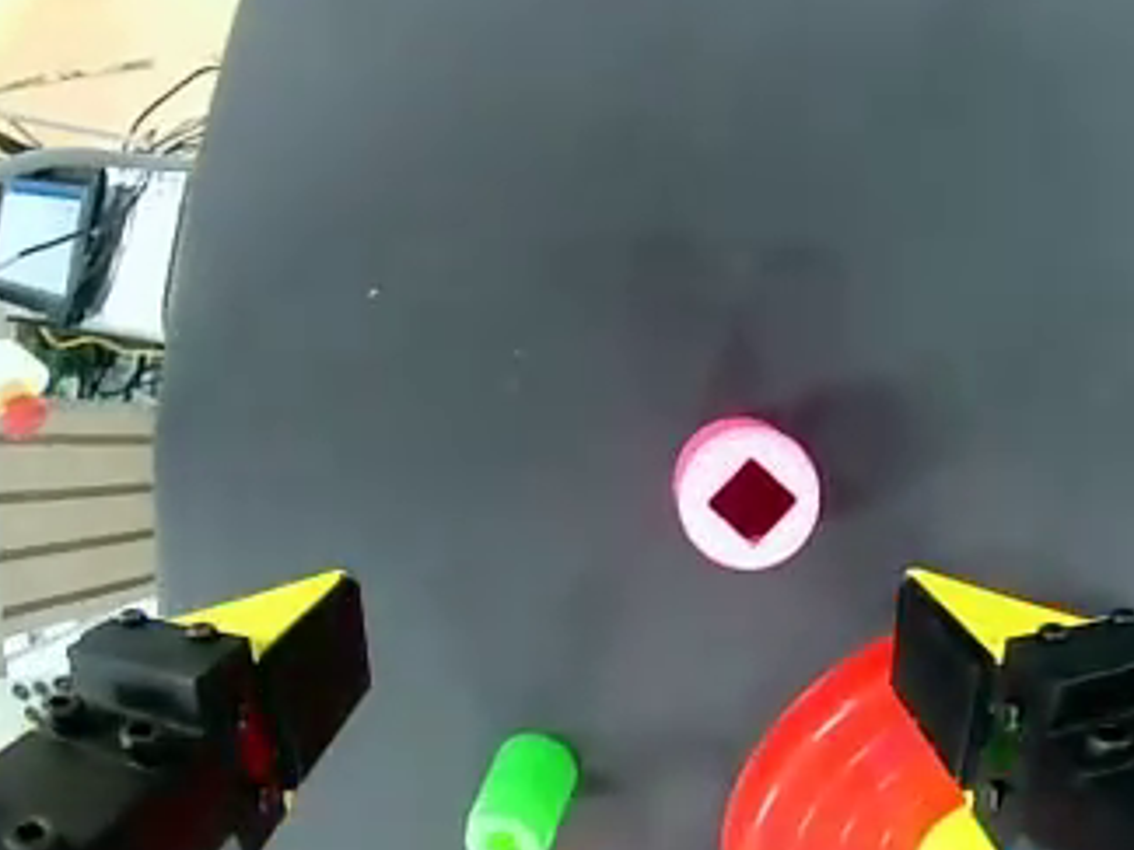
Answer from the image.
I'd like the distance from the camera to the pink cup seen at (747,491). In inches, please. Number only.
7.1
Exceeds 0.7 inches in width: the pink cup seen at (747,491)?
yes
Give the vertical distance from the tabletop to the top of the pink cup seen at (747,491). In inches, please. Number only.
2.1
